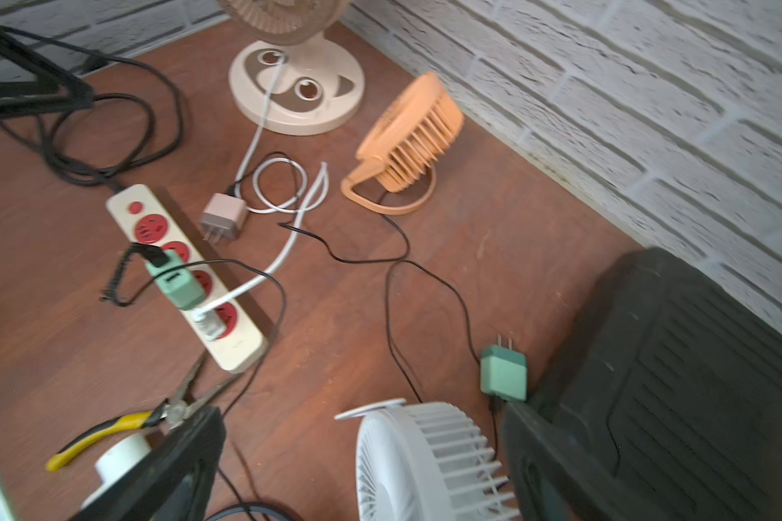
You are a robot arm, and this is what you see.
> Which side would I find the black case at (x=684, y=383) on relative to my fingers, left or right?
Right
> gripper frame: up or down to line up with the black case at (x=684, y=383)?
Down
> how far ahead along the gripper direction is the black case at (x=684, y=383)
13.3 cm
